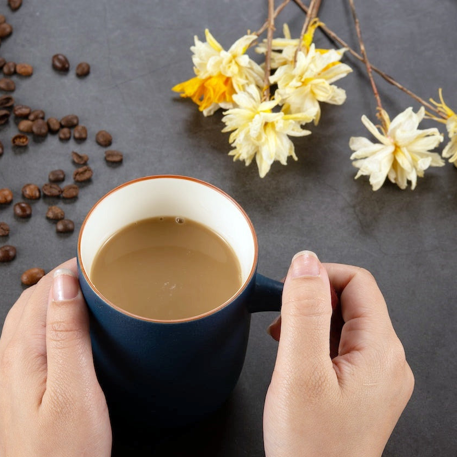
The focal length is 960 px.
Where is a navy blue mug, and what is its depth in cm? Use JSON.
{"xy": [180, 345], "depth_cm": 44.0}
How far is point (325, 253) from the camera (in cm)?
62.8
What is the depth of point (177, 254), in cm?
50.5
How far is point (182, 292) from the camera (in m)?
0.48
